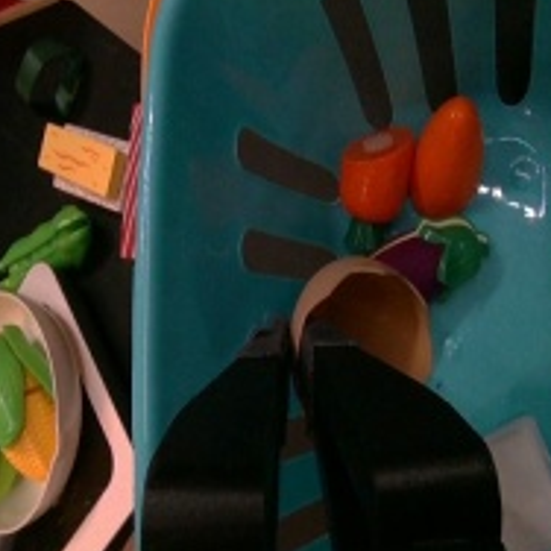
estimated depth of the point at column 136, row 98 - 32.1 cm
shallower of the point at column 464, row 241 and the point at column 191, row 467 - the point at column 191, row 467
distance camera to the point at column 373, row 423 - 8.3 cm
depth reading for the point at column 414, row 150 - 22.1 cm
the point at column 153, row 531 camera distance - 7.0 cm
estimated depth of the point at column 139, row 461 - 13.9 cm
